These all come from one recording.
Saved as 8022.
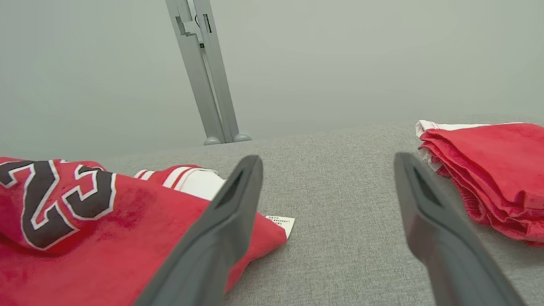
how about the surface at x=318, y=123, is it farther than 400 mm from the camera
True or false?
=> true
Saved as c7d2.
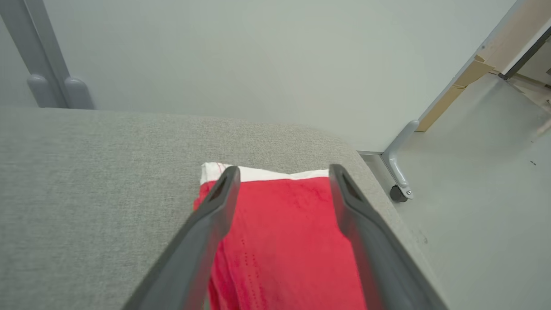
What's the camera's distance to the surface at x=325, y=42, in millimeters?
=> 513
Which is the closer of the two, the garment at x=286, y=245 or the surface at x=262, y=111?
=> garment at x=286, y=245
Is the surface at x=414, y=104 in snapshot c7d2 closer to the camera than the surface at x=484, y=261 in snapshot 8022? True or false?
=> false
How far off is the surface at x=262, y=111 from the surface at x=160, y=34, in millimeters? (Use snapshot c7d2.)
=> 291
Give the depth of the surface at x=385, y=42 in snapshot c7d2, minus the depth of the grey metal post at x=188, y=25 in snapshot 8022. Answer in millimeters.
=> -122
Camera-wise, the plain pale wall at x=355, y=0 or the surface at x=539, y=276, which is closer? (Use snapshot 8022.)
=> surface at x=539, y=276
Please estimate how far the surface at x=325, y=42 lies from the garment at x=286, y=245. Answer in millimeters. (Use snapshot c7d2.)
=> 494
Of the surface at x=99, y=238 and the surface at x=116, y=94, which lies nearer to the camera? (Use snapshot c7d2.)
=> surface at x=99, y=238
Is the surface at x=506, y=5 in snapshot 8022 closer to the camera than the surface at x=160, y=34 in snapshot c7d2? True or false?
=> false
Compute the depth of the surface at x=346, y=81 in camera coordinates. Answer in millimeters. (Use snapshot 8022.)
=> 687
